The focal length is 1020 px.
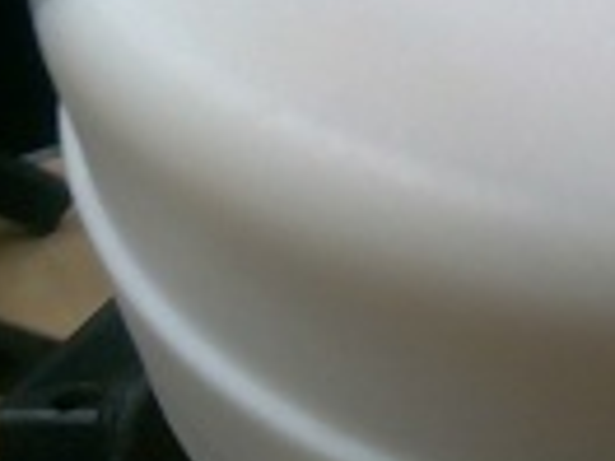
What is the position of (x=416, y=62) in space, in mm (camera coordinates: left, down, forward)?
(-5, -8, 46)

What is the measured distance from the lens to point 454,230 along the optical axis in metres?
0.04

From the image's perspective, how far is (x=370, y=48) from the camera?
4.7cm

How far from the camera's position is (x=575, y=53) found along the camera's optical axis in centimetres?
4.5

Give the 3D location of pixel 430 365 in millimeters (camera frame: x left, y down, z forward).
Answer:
(-6, 6, 46)

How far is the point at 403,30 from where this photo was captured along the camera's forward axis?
47mm

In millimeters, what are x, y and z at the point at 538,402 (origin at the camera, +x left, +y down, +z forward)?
(-10, 8, 44)

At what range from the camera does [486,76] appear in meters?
0.04

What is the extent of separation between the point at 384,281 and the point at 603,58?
0.046 ft

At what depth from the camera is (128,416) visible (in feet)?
0.24

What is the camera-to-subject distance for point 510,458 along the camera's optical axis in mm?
47

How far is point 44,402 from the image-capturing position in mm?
75

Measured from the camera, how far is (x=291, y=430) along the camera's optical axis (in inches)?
2.10
